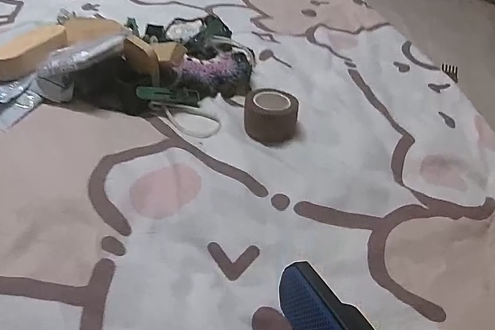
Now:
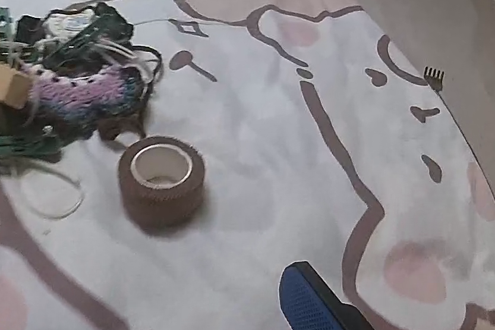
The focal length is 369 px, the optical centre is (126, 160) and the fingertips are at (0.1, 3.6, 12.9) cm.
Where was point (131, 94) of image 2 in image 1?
[241, 69]
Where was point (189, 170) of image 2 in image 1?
[289, 103]
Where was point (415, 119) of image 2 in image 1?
[432, 91]
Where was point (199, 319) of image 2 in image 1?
[308, 185]
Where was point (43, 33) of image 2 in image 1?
[166, 36]
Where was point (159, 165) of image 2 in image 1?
[270, 101]
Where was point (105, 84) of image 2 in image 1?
[222, 63]
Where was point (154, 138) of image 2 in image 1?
[264, 89]
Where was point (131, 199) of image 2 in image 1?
[256, 120]
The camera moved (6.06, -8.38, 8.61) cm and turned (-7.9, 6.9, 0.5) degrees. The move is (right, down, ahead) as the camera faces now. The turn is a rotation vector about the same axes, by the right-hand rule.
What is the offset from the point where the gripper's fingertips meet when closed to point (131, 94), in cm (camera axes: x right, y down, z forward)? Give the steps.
Match in image 1: (241, 69)
Lens distortion: too large to triangulate
Depth: about 21.7 cm
Right of the camera = (x - centre x) * depth / focal length = (131 - 126) * 21.7 / 369 = 0.3 cm
Down from the camera = (y - centre y) * depth / focal length = (94 - 160) * 21.7 / 369 = -3.9 cm
From the fingertips = (right, down, depth) - fingertips = (0.3, -3.9, 21.7) - (0.1, 3.6, 12.9) = (0.2, -7.5, 8.8) cm
Between the fingers? no
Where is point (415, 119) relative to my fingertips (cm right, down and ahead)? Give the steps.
Match in image 1: (432, 91)
Lens distortion: too large to triangulate
Depth: about 21.8 cm
Right of the camera: about 22.2 cm
Down from the camera: about -3.1 cm
From the fingertips = (right, down, depth) - fingertips = (22.2, -3.1, 21.8) - (0.1, 3.6, 12.9) = (22.1, -6.7, 8.9) cm
Between the fingers? no
